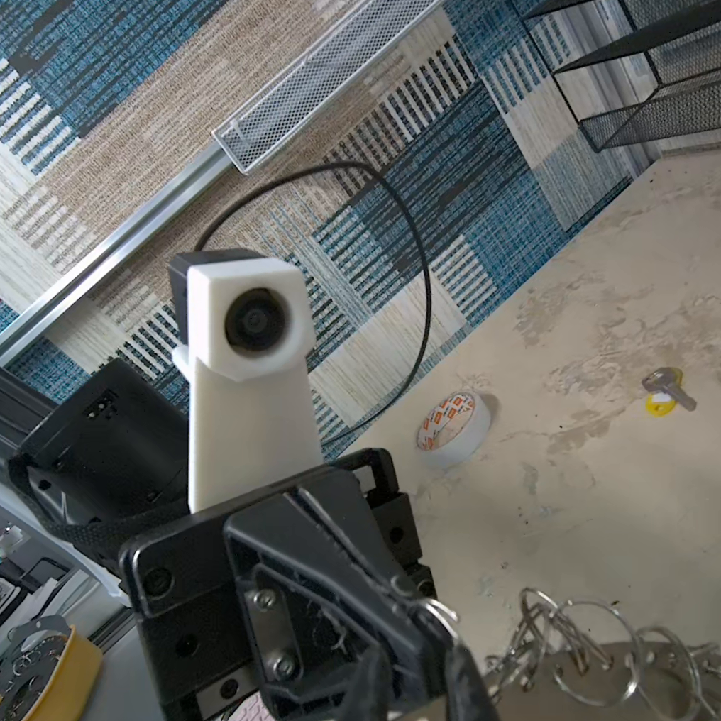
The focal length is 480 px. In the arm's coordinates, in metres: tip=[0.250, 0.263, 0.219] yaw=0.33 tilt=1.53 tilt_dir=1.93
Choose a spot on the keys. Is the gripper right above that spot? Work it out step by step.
Keys: at (664, 394)
Where the gripper would land: below the image
Offset right in the image ~ 0.100 m
Offset up in the image ~ 0.273 m
Image right, in the arm's axes = (cos(yaw), sin(yaw)) = (cos(0.33), sin(0.33)) = (0.946, 0.324)
Image up, in the arm's axes = (-sin(yaw), cos(yaw)) = (-0.324, 0.946)
Move = offset right * image right + offset up * image up = 0.100 * (0.946, 0.324) + 0.273 * (-0.324, 0.946) = (0.006, 0.291) m
New position = tip + move = (0.250, 0.263) + (0.006, 0.291) = (0.256, 0.554) m
Distance to move = sqrt(0.006**2 + 0.291**2) = 0.291 m
Lined up (within 0.02 m)? 0.291 >= 0.02, so no
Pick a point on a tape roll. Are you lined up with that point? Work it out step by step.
Tape roll: at (451, 422)
Where the gripper would land: below the image
Offset right in the image ~ -0.087 m
Offset up in the image ~ 0.382 m
Image right, in the arm's axes = (cos(yaw), sin(yaw)) = (cos(0.33), sin(0.33)) = (0.946, 0.324)
Image up, in the arm's axes = (-sin(yaw), cos(yaw)) = (-0.324, 0.946)
Move = offset right * image right + offset up * image up = -0.087 * (0.946, 0.324) + 0.382 * (-0.324, 0.946) = (-0.206, 0.333) m
New position = tip + move = (0.250, 0.263) + (-0.206, 0.333) = (0.044, 0.596) m
Distance to move = sqrt((-0.206)**2 + 0.333**2) = 0.392 m
Lined up (within 0.02 m)? 0.392 >= 0.02, so no
